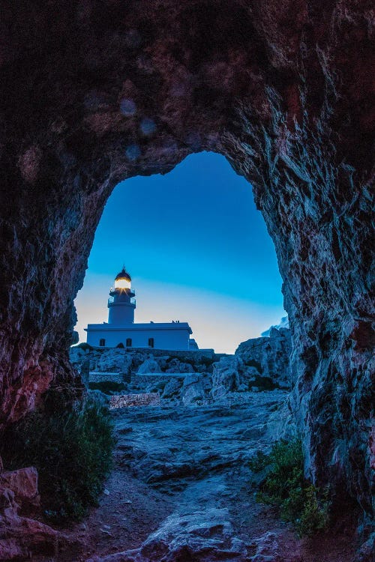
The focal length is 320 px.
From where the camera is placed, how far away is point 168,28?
6113 millimetres

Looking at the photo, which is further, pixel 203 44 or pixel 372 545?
pixel 203 44

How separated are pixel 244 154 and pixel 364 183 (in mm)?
5532

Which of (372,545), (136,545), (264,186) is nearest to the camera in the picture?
(372,545)

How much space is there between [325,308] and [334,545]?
4.24 m

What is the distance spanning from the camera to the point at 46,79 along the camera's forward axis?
5770mm

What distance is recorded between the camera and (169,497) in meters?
7.67

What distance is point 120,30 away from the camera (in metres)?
5.96

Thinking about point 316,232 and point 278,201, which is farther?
point 278,201

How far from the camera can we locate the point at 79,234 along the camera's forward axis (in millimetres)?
9508

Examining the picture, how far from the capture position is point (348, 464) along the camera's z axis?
526 cm

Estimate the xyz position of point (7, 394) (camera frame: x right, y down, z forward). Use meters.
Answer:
(-3.53, 2.22, 6.27)

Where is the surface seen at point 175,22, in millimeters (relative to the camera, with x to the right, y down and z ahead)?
(-234, -4884, 6055)

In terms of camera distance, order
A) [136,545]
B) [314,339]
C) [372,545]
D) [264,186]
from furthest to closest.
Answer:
1. [264,186]
2. [314,339]
3. [136,545]
4. [372,545]

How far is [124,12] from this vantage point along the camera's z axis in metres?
5.71

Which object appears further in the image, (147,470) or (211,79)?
(147,470)

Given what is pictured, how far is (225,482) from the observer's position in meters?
8.16

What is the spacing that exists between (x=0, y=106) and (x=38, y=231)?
232 cm

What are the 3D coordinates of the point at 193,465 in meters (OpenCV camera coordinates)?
(0.19, 5.37, 9.31)

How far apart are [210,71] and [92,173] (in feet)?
12.3

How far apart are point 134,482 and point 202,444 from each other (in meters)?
3.55

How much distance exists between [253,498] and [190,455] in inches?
143

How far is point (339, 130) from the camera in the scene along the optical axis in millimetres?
4691
